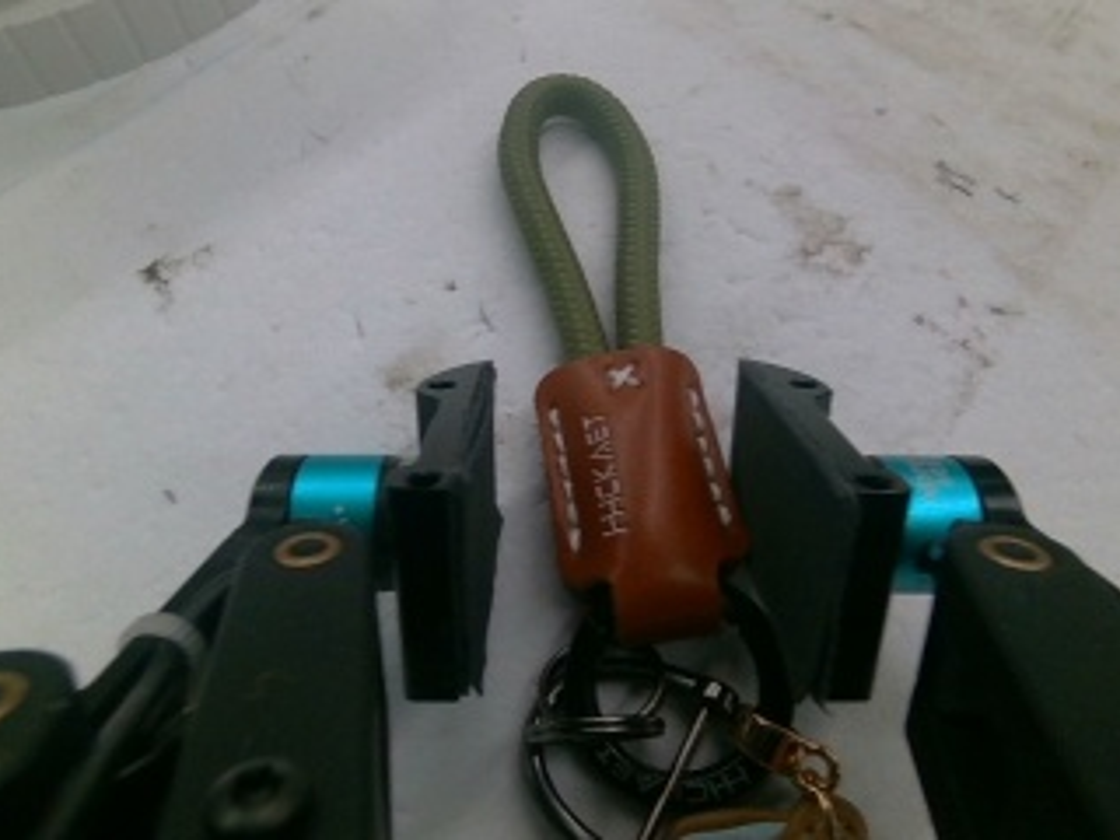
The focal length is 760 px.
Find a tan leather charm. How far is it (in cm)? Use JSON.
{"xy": [649, 526], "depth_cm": 9.2}
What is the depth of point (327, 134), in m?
0.147
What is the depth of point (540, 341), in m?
0.123
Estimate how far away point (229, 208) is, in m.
0.138
